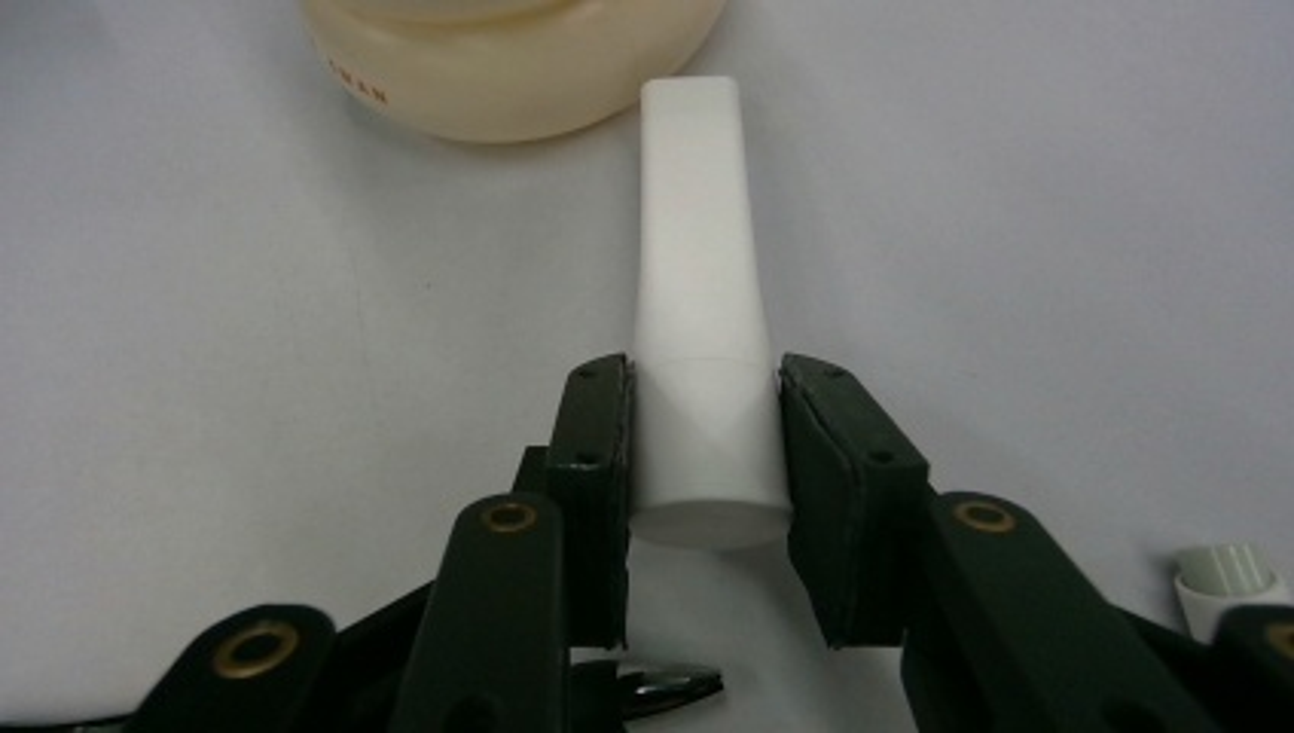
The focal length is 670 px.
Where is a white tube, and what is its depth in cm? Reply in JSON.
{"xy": [712, 502], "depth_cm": 7.8}
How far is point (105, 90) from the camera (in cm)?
18.0
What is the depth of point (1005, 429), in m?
0.119
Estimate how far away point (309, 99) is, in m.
0.170
